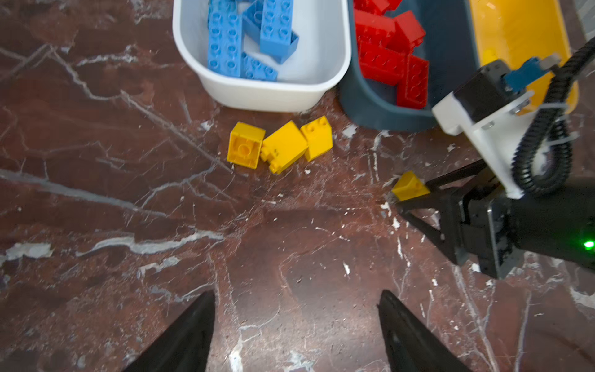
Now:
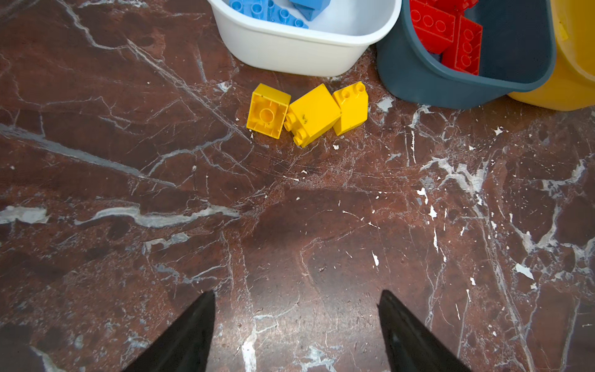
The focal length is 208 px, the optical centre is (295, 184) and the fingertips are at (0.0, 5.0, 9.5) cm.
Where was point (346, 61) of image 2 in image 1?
[310, 100]
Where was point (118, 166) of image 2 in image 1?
[114, 201]
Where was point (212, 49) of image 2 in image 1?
[195, 93]
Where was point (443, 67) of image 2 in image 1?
[388, 105]
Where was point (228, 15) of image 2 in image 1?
[205, 75]
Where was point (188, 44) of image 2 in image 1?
[174, 91]
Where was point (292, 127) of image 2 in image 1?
[267, 158]
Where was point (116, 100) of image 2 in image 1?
[111, 144]
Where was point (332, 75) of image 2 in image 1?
[301, 110]
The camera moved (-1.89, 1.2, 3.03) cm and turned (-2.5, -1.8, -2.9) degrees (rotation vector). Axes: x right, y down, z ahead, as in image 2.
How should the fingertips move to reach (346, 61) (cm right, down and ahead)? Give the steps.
Same point in image 1: (310, 100)
Lens distortion: small
With the camera's turn undone = (310, 100) rotated by (2.5, 1.8, 2.9) degrees = (321, 90)
Disparity in y = 90 - 61 = 29 px
Pixels from centre = 90 - 184 = -94 px
Depth = (focal length * move down - pixels from centre * move ahead) / disparity = (208 * 1.2 - (-94) * 3.03) / 29 = (249.6 - (-284.82)) / 29 = 534.42 / 29 = 18.4 cm
Right of the camera: about 4.5 cm
Down from the camera: about -10.2 cm
Offset = (right, down, depth) - fingertips = (4.5, -10.2, 18.4) - (0.0, 5.0, 9.5) = (4.5, -15.2, 8.9) cm
Between the fingers? no
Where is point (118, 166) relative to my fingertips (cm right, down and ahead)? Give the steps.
Same point in image 1: (114, 201)
Lens distortion: small, but non-square pixels can throw off triangulation
Depth: about 17.6 cm
Right of the camera = (x - centre x) * depth / focal length = (118 - 295) * 17.6 / 208 = -15.0 cm
Down from the camera = (y - centre y) * depth / focal length = (166 - 184) * 17.6 / 208 = -1.5 cm
Offset = (right, down, depth) - fingertips = (-15.0, -1.5, 17.6) - (0.0, 5.0, 9.5) = (-15.0, -6.5, 8.1) cm
Between the fingers? no
